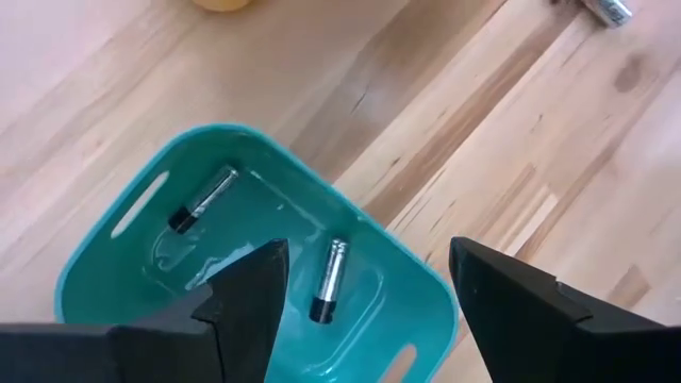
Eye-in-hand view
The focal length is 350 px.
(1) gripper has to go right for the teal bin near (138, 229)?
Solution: nope
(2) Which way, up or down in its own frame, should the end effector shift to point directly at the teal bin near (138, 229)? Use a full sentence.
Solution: In the end effector's frame, pointing straight at the teal bin near (138, 229) requires the gripper to move down.
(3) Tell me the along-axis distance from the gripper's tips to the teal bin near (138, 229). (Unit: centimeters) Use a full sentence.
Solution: The fingertips would come level with the teal bin near (138, 229) after a forward move of 6.1cm.
